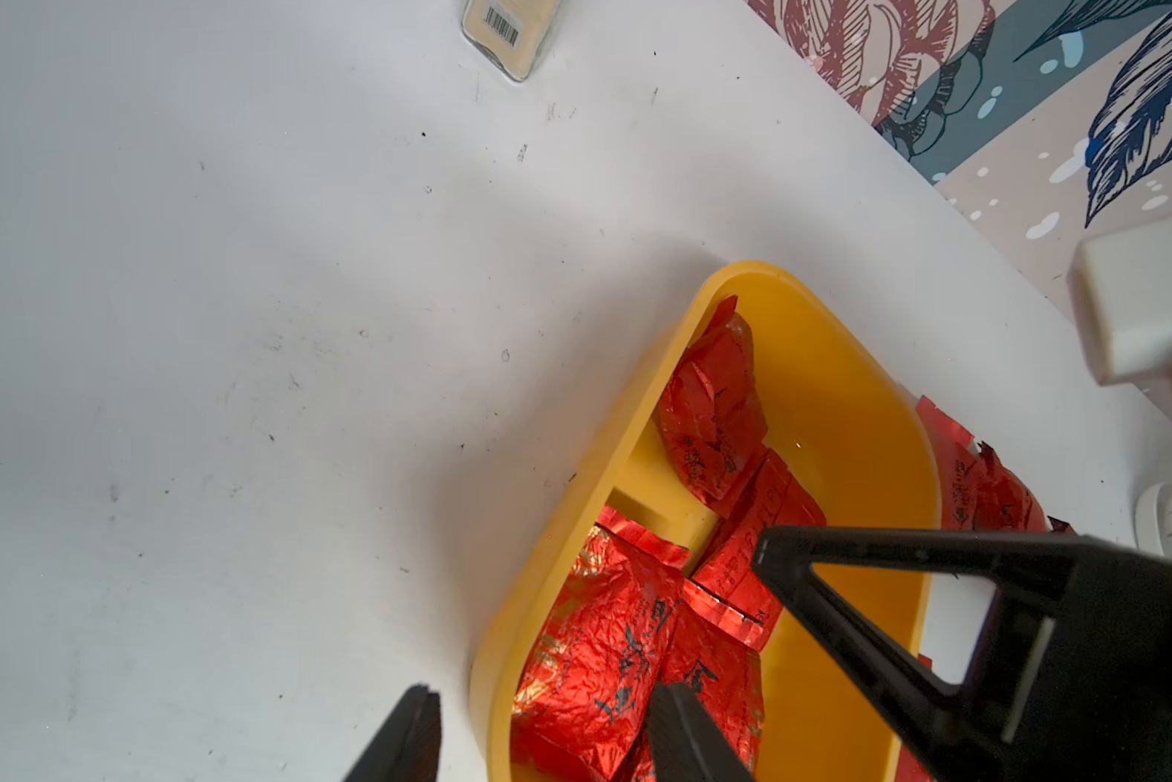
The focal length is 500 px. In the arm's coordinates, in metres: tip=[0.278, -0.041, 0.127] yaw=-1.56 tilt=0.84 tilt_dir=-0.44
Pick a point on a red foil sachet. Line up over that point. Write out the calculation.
Red foil sachet: at (709, 663)
Going straight down, the gripper lands at: (423, 633)
Gap right in the image ≈ 0.116 m
Gap up in the image ≈ -0.014 m
Image right, in the arm's axes = (cos(yaw), sin(yaw)) = (cos(-1.56), sin(-1.56)) = (0.011, -1.000)
Image up, in the arm's axes = (-sin(yaw), cos(yaw)) = (1.000, 0.011)
Move = gap right × image right + gap up × image up = 0.116 × (0.011, -1.000) + (-0.014) × (1.000, 0.011) = (-0.013, -0.116) m
Goal = tip + move = (0.278, -0.041) + (-0.013, -0.116) = (0.265, -0.157) m
Length of the move = √((-0.013)² + (-0.116)²) = 0.117 m
Already lined up (within 0.02 m)? 0.117 ≥ 0.02, so no
